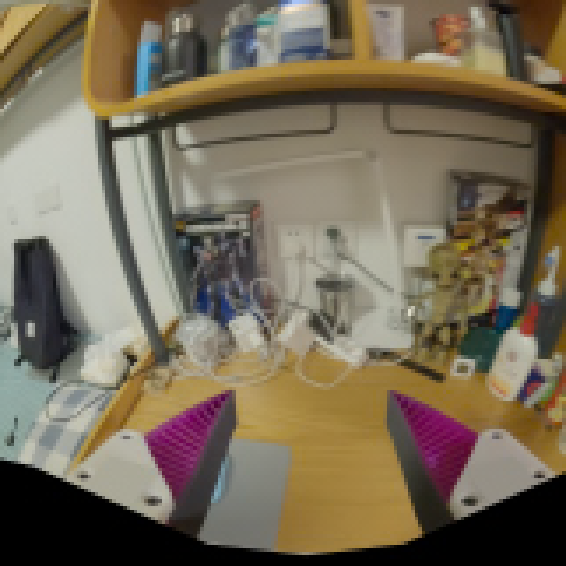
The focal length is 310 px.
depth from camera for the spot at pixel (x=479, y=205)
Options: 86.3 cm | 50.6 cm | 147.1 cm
50.6 cm
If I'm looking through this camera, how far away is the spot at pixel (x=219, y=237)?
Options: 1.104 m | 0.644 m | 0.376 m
0.644 m
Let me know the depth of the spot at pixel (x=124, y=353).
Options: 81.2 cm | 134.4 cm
81.2 cm
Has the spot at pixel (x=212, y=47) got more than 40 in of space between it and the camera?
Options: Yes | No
No
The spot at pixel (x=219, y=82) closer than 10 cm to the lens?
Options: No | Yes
No
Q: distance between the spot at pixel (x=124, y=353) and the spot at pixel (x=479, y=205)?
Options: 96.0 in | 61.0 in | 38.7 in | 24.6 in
38.7 in
